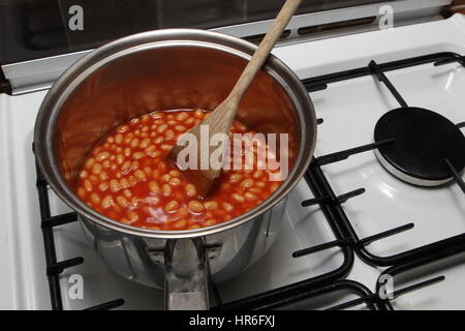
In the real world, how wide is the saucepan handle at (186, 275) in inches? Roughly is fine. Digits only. 1
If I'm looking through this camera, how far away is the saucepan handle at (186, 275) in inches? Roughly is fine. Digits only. 18
